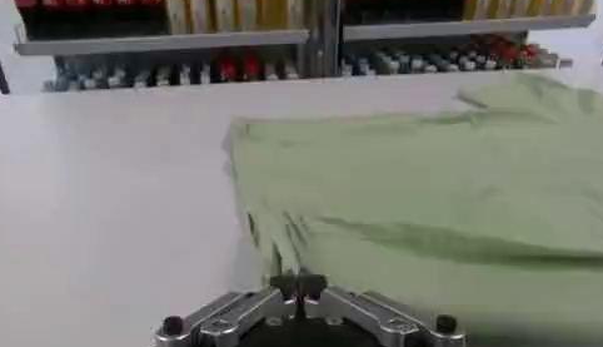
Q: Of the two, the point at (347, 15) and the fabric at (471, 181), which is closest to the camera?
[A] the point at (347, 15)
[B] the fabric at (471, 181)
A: B
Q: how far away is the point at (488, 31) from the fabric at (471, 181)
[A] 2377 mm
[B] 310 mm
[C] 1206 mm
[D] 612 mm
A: C
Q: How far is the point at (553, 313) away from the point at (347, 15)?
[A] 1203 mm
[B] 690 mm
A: A
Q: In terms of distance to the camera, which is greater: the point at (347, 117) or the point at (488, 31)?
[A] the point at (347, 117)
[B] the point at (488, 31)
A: B
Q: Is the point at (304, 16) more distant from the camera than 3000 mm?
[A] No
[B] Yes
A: A
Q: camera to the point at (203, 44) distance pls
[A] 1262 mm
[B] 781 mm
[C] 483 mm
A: A
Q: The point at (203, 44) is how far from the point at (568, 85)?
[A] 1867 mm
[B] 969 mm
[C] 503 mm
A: B
